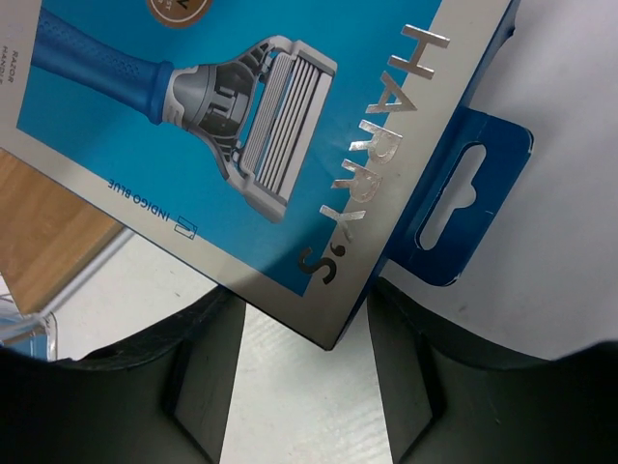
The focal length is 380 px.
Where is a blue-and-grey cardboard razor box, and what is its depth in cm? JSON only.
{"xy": [282, 142], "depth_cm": 10.8}
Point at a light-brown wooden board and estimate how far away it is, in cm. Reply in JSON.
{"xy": [52, 232], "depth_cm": 19.8}
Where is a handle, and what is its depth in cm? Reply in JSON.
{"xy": [65, 52], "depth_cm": 12.2}
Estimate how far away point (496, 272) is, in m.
0.134
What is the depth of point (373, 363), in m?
0.153
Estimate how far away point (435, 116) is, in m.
0.098
